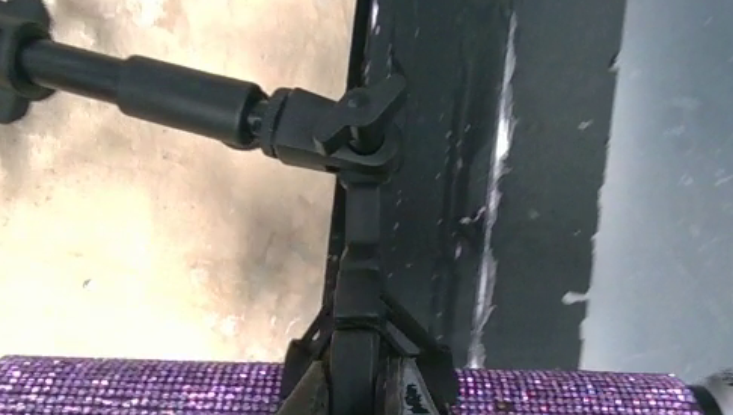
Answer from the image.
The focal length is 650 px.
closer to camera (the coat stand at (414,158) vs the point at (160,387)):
not in this picture
pixel of the small black tripod mic stand:
(144,83)
